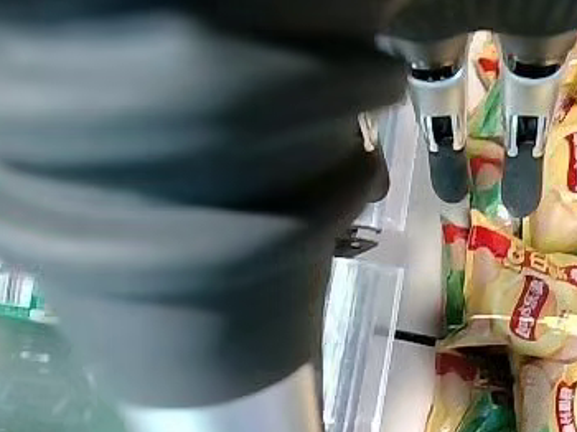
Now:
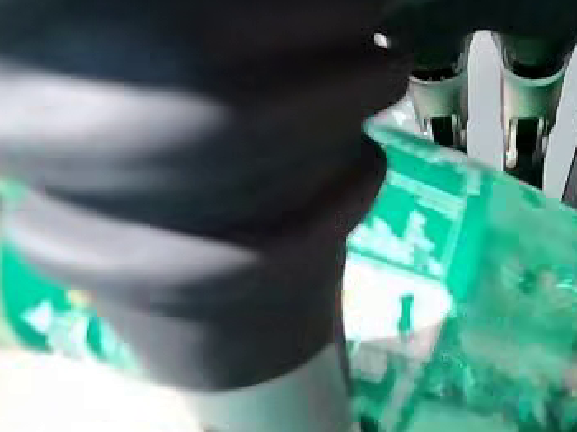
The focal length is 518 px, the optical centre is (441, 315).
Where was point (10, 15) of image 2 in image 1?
on the gripper
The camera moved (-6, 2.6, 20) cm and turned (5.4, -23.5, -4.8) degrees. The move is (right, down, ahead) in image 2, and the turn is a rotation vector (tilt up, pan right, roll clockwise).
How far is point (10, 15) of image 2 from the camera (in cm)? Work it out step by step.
In image 1: it moves with the camera, so can't triangulate
Estimated depth ≈ 3.8 cm
